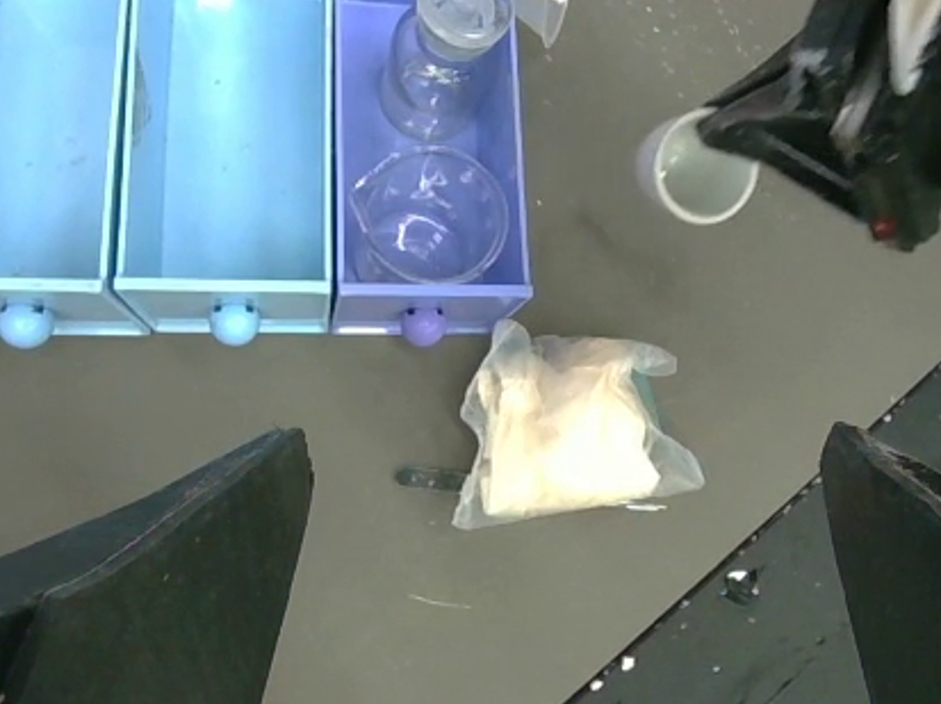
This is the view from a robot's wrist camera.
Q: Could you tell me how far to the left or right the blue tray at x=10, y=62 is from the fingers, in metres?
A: The lateral shift required before the jaws line up with the blue tray at x=10, y=62 is 0.239 metres left.
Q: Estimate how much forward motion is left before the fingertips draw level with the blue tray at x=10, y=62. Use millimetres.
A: Only counting the approach direction, the blue tray at x=10, y=62 is forward of the fingertip plane by 252 millimetres.
